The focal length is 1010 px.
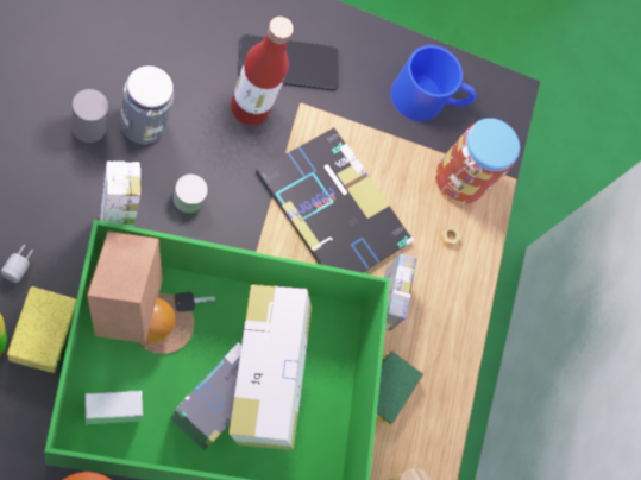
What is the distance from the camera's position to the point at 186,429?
1323mm

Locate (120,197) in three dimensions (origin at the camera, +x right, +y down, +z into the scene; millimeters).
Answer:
(-248, -52, 1250)

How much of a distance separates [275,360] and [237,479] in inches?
6.02

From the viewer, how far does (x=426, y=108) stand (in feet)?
5.118

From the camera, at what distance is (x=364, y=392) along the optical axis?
135.5cm

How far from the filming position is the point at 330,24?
162.0cm

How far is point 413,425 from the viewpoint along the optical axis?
142.8 cm

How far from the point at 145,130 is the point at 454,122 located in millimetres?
501

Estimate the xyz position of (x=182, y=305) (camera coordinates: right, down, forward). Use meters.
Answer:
(-0.192, 0.092, 1.393)

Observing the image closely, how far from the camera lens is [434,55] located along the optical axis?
1570mm

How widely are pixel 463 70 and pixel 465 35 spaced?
2.664 ft

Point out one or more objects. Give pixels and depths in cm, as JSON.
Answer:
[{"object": "box", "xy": [398, 289], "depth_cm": 141.4}]

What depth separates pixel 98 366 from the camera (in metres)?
1.345

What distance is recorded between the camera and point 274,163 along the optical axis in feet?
4.921

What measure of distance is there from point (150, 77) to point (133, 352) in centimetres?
37.5
